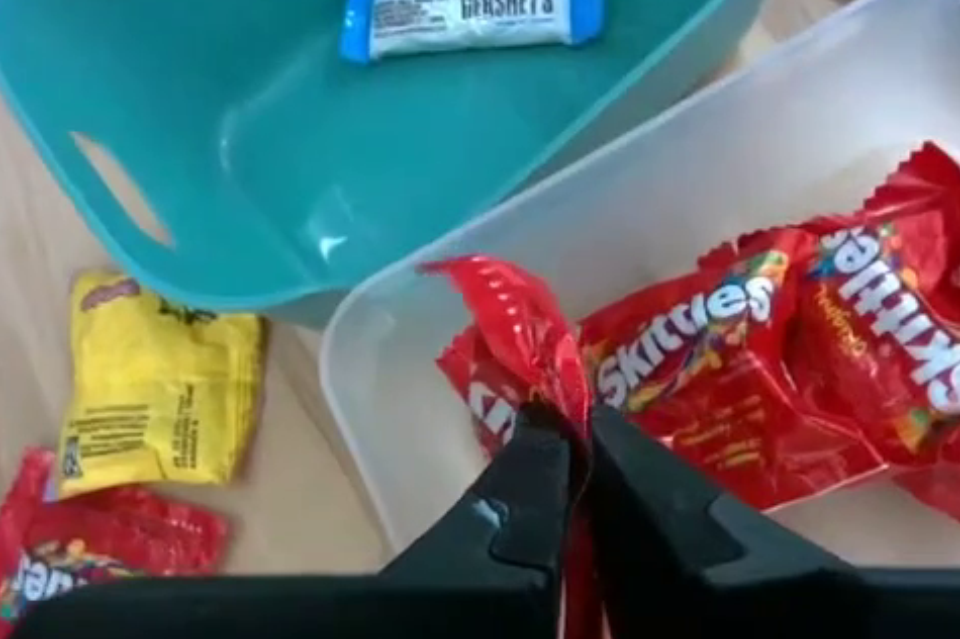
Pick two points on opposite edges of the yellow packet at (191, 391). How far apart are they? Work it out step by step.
Real size ≈ 5.7 cm
Edge pixels: (74, 383), (258, 397)
Size in the image = √((258 - 74)² + (397 - 383)²) = 185 px
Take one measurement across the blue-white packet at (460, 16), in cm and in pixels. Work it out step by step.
Real size ≈ 8.8 cm
Edge pixels: (346, 16), (603, 16)
Size in the image = 603 - 346 = 257 px
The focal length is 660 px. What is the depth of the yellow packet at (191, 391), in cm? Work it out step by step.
Distance = focal length × real size / size in the image = 660 × 5.7 / 185 = 20.3 cm
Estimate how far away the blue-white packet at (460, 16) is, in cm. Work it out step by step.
Distance = focal length × real size / size in the image = 660 × 8.8 / 257 = 22.6 cm
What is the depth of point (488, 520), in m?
0.067
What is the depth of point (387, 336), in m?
0.150
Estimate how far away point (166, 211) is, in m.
0.171
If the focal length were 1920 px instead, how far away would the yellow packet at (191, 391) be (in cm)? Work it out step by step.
Distance = focal length × real size / size in the image = 1920 × 5.7 / 185 = 59.2 cm
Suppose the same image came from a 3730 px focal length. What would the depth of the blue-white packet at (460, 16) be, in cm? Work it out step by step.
Distance = focal length × real size / size in the image = 3730 × 8.8 / 257 = 127.7 cm
